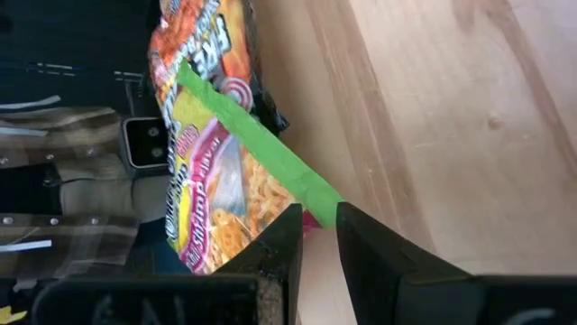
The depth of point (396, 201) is 5in.
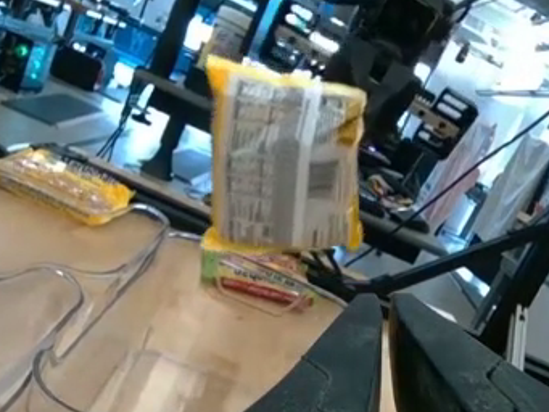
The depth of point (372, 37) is 17in.
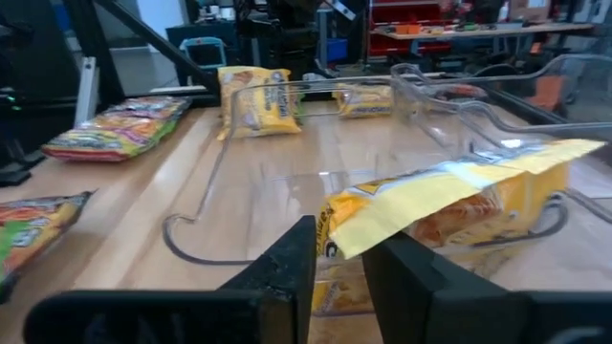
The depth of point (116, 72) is 23in.
